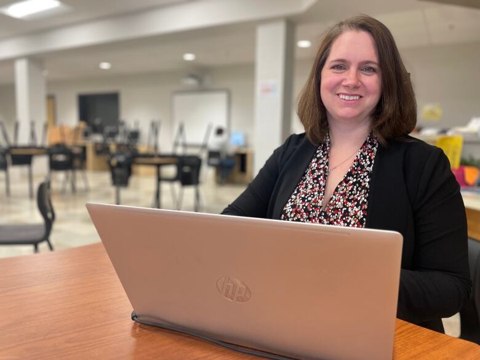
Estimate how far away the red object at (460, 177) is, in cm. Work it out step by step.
Endpoints: (459, 166), (463, 187)
Real size ≈ 13.6 cm
Apparent size = √((463 - 459)² + (187 - 166)²) = 21 px
Focal length ≈ 390 px
Distance from the camera = focal length · real size / apparent size = 390 · 13.6 / 21 = 252.6 cm
